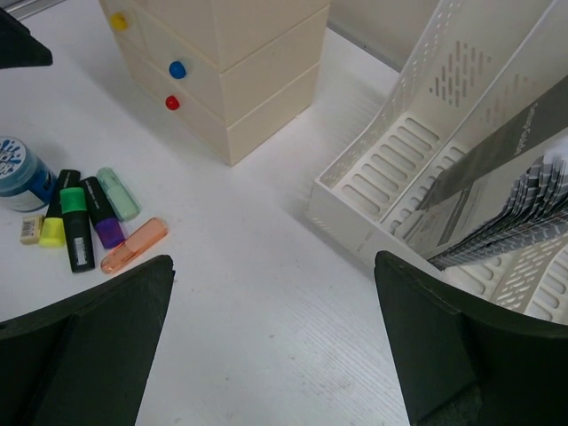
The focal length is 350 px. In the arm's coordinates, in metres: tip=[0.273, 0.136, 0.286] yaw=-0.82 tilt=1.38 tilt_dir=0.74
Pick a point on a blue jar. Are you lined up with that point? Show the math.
Blue jar: at (27, 179)
Where the gripper would land if lowered vertically: (261, 351)
Gap right in the image ≈ -0.272 m
Gap up in the image ≈ 0.173 m
Image right, in the arm's axes = (cos(yaw), sin(yaw)) = (cos(-0.82), sin(-0.82)) = (0.682, -0.731)
Image up, in the arm's axes = (-sin(yaw), cos(yaw)) = (0.731, 0.682)
Move = gap right · image right + gap up · image up = -0.272 · (0.682, -0.731) + 0.173 · (0.731, 0.682) = (-0.059, 0.317) m
Target = tip + move = (0.273, 0.136) + (-0.059, 0.317) = (0.214, 0.453) m
Length of the move = √((-0.059)² + 0.317²) = 0.322 m
Lined up (within 0.02 m)? 0.322 ≥ 0.02, so no
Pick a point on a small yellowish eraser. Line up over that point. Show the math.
Small yellowish eraser: at (32, 224)
Where the gripper would land if lowered vertically: (261, 351)
Gap right in the image ≈ -0.277 m
Gap up in the image ≈ 0.138 m
Image right, in the arm's axes = (cos(yaw), sin(yaw)) = (cos(-0.82), sin(-0.82)) = (0.682, -0.731)
Image up, in the arm's axes = (-sin(yaw), cos(yaw)) = (0.731, 0.682)
Move = gap right · image right + gap up · image up = -0.277 · (0.682, -0.731) + 0.138 · (0.731, 0.682) = (-0.088, 0.297) m
Target = tip + move = (0.273, 0.136) + (-0.088, 0.297) = (0.185, 0.433) m
Length of the move = √((-0.088)² + 0.297²) = 0.310 m
Lined up already (within 0.02 m)? 0.310 ≥ 0.02, so no
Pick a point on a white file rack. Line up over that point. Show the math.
White file rack: at (485, 57)
Where the gripper would land if lowered vertically: (261, 351)
Gap right in the image ≈ 0.254 m
Gap up in the image ≈ 0.307 m
Image right, in the arm's axes = (cos(yaw), sin(yaw)) = (cos(-0.82), sin(-0.82)) = (0.682, -0.731)
Image up, in the arm's axes = (-sin(yaw), cos(yaw)) = (0.731, 0.682)
Move = gap right · image right + gap up · image up = 0.254 · (0.682, -0.731) + 0.307 · (0.731, 0.682) = (0.398, 0.024) m
Target = tip + move = (0.273, 0.136) + (0.398, 0.024) = (0.671, 0.160) m
Length of the move = √(0.398² + 0.024²) = 0.399 m
Lined up already (within 0.02 m)? 0.399 ≥ 0.02, so no
